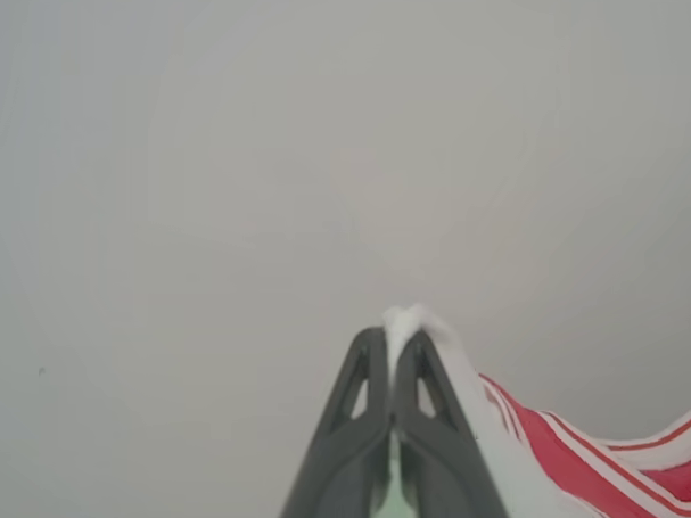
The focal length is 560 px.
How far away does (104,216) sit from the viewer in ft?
1.283

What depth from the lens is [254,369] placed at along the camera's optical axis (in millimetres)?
456

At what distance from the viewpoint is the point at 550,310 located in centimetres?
53.2

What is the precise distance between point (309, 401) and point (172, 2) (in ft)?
1.029

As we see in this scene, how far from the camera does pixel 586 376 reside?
0.543 m

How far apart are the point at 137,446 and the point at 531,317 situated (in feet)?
1.177

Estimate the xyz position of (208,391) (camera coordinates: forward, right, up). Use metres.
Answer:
(0.452, -0.106, -0.103)

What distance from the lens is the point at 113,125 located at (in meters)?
0.377

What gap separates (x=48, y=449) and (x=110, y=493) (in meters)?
0.061

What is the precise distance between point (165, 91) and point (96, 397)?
0.228 m

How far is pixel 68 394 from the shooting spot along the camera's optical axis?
0.425 m

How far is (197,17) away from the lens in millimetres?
373

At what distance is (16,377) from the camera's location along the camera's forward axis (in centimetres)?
41.0

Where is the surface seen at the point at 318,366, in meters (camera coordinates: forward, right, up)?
(0.469, -0.022, -0.088)

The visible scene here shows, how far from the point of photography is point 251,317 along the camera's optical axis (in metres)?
0.441

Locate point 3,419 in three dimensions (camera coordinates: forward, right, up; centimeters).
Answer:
(41.6, -24.0, -11.3)
